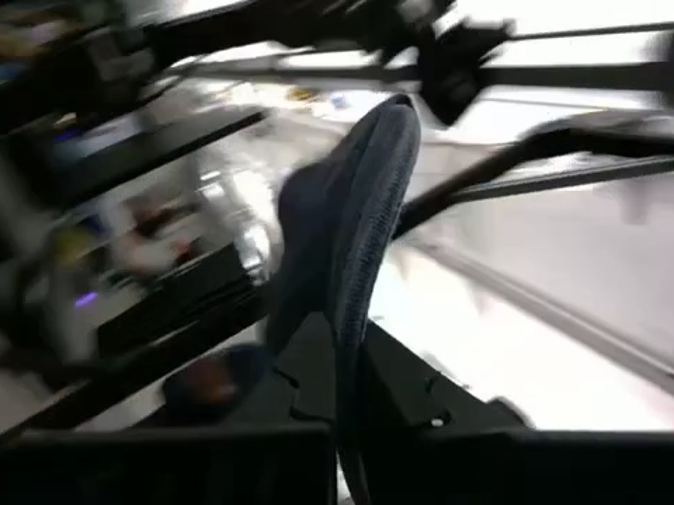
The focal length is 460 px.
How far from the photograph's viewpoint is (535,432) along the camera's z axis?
38 millimetres

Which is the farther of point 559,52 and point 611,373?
point 611,373

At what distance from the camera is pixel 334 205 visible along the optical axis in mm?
117

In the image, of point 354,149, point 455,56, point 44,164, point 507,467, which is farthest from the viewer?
point 44,164

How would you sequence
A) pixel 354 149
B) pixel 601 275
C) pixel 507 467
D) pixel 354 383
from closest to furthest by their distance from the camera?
pixel 507 467 → pixel 354 383 → pixel 354 149 → pixel 601 275

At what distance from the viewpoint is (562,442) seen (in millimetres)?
38

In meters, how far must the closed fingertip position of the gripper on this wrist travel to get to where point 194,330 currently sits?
0.56

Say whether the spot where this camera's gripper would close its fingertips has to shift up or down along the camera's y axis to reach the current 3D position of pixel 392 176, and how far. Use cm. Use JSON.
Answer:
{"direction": "up", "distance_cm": 3.8}

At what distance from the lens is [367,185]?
0.357ft

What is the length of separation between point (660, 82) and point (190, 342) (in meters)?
1.03

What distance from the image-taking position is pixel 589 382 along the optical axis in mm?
2059

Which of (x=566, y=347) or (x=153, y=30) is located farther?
(x=566, y=347)

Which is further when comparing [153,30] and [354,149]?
[153,30]

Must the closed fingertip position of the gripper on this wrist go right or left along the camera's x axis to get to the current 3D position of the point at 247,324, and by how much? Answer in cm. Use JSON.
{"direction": "left", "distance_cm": 13.4}

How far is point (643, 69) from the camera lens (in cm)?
97.4

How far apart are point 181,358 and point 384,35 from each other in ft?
1.58

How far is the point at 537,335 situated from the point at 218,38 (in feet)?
7.05

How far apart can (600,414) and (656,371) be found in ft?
1.24

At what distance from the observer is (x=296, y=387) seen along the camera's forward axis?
6.9 centimetres

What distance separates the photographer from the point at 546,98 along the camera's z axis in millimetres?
1232

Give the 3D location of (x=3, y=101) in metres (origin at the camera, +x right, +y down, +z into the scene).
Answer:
(-0.339, -0.154, 0.435)

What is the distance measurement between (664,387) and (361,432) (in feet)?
6.95

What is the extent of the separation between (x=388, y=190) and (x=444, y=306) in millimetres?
2650

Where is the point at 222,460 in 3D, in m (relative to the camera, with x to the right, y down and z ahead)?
(-0.009, 0.017, 0.035)

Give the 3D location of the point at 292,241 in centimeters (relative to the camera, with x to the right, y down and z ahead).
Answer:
(-1.3, -0.3, 12.6)

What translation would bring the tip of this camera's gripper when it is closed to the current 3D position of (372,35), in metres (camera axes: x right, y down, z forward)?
(0.025, -0.186, 0.241)

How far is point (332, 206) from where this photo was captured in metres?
0.12
